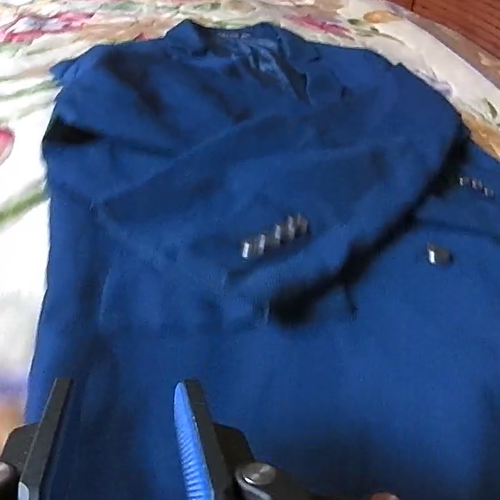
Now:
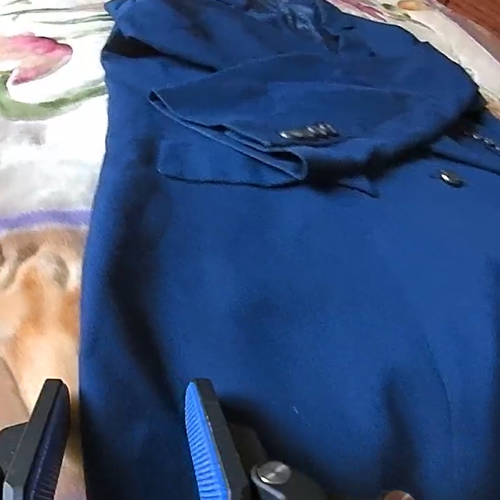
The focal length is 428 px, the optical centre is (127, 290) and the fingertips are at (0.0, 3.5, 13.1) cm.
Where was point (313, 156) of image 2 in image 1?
[279, 277]
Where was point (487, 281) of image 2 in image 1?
[474, 415]
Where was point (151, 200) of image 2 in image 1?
[92, 370]
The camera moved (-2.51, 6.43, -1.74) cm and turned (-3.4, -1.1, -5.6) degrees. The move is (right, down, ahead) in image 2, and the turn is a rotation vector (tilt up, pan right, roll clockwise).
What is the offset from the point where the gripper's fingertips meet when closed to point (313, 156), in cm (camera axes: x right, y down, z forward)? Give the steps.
Same point in image 1: (279, 277)
Lens distortion: too large to triangulate
Depth ≈ 21.1 cm
Right of the camera ≈ 10.2 cm
Down from the camera ≈ -7.3 cm
From the fingertips = (right, down, depth) - fingertips = (10.2, -7.3, 21.1) - (0.0, 3.5, 13.1) = (10.2, -10.8, 8.0) cm
Between the fingers? no
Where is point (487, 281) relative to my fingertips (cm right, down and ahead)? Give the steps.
Same point in image 1: (474, 415)
Lens distortion: too large to triangulate
Depth ≈ 14.9 cm
Right of the camera ≈ 17.0 cm
Down from the camera ≈ -0.4 cm
From the fingertips = (right, down, depth) - fingertips = (17.0, -0.4, 14.9) - (0.0, 3.5, 13.1) = (17.0, -3.9, 1.8) cm
Between the fingers? no
